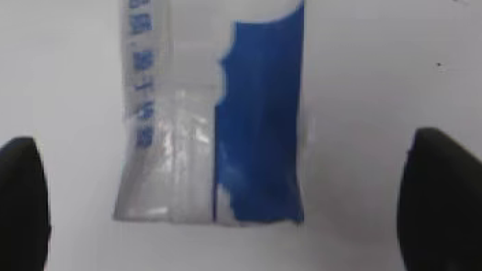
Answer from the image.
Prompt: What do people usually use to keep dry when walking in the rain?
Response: An umbrella or raincoat

Prompt: Lining up with the point near (210, 54) — what's the left/right and up/down move for the gripper? Tell me briefly.
Response: About 3 millimetres left and 24 millimetres up.

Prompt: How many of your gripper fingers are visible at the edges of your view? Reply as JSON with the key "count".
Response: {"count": 2}

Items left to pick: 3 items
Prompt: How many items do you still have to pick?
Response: 3 items

Prompt: Along the approach vector, what's the offset from the TCP to the point near (210, 54)? Tell me briefly.
Response: Still 6 millimetres.

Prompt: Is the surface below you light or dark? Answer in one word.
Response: Light

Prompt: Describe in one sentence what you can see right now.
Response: A shiny blue and white wrapper with blue printed characters lies flat between my dark gripper fingers.

